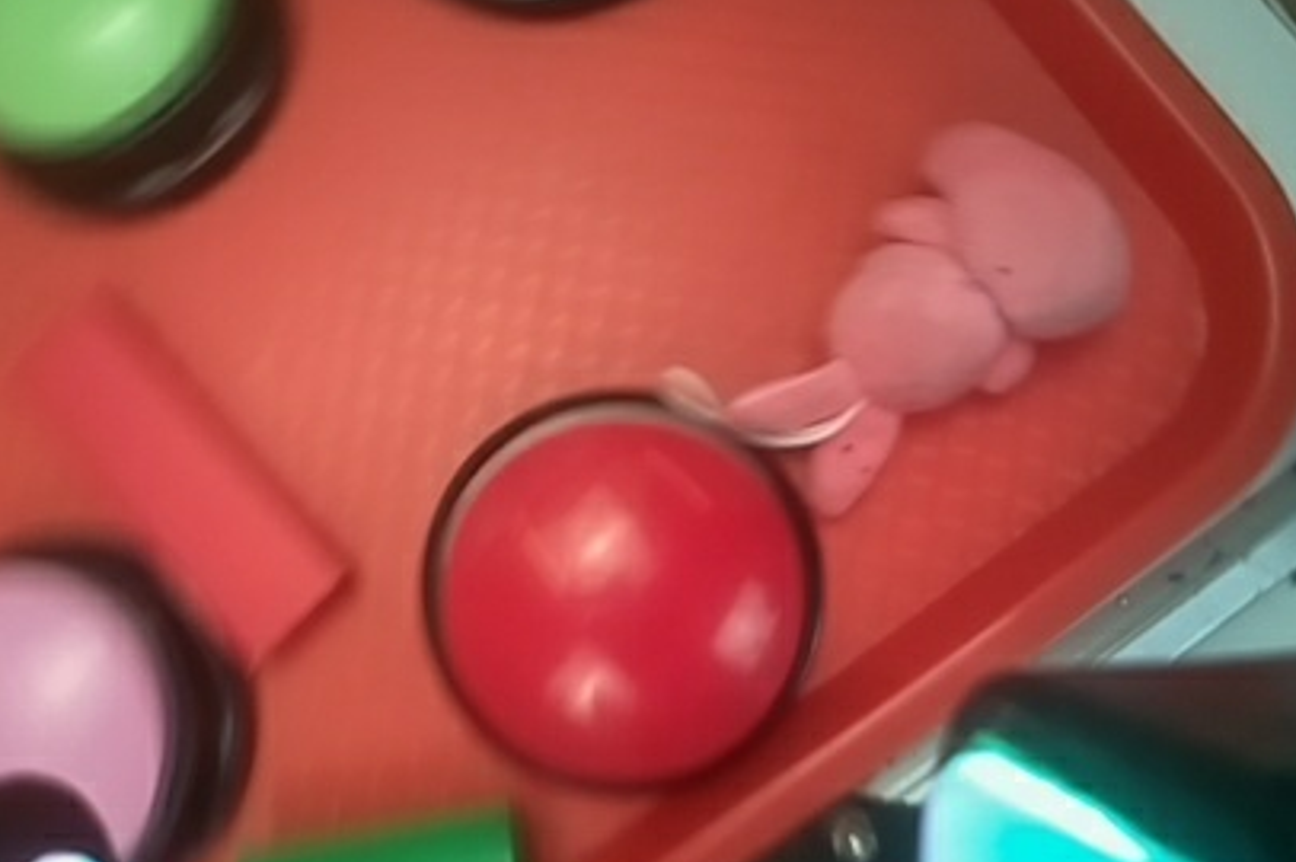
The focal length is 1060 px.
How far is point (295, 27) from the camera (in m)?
0.269
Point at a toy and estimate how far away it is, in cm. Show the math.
Location: (1003, 260)
Edges: (806, 446), (1079, 173)
Apparent size = √((1079 − 806)² + (446 − 173)²) = 386 px
Actual size ≈ 8.1 cm
Depth = focal length × actual size / apparent size = 1060 × 8.1 / 386 = 22.2 cm
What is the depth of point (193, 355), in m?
0.262
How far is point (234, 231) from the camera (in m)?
0.264
